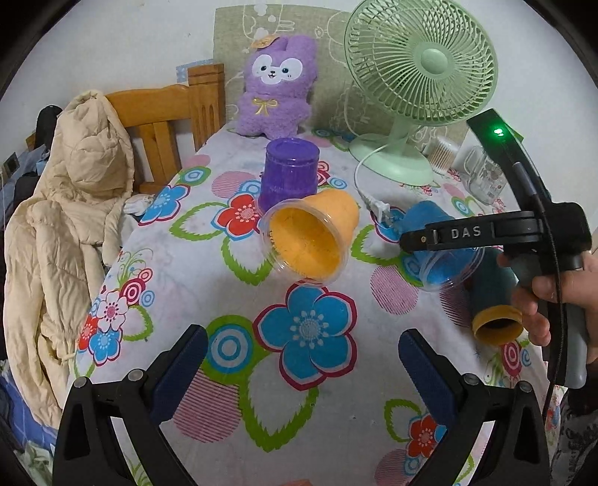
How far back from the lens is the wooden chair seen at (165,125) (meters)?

0.404

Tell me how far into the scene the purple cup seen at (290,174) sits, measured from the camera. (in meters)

0.205

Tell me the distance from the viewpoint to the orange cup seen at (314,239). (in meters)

0.231

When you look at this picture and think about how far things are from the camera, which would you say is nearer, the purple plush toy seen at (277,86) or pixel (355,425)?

pixel (355,425)

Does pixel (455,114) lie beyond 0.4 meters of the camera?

No.

